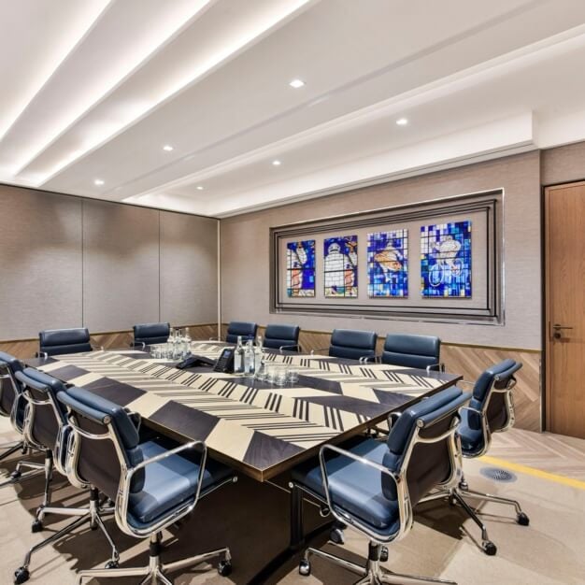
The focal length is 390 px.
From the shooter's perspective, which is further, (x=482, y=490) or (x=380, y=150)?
(x=380, y=150)

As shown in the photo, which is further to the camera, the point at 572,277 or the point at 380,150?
the point at 380,150

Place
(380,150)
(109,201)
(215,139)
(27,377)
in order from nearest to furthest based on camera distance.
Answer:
(27,377) < (215,139) < (380,150) < (109,201)

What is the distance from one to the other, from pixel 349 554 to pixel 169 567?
0.94 metres

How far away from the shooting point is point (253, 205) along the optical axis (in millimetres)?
6262

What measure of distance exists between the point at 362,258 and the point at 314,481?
3801 mm

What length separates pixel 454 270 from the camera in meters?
4.42

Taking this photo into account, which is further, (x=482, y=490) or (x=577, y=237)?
(x=577, y=237)

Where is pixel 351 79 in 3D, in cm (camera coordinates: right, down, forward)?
(41, -146, 268)

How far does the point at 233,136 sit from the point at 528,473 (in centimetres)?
383

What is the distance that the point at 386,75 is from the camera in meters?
2.63

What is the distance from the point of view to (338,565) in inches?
79.1

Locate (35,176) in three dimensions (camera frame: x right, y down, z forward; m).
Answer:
(-3.39, -1.54, 5.14)

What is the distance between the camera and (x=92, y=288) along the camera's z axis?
5660mm

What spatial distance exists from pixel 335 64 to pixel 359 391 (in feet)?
6.94

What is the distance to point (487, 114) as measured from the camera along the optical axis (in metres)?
3.72

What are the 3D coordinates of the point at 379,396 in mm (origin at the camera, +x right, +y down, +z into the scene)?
(543, 647, 2418)

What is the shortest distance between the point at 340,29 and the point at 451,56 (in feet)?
2.63

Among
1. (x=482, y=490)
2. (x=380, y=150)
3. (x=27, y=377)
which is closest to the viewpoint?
(x=27, y=377)

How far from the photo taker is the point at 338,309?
5523mm

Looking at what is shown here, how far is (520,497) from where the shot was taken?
2.70 metres

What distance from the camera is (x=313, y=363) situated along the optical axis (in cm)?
343

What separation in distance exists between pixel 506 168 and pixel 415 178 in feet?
3.22
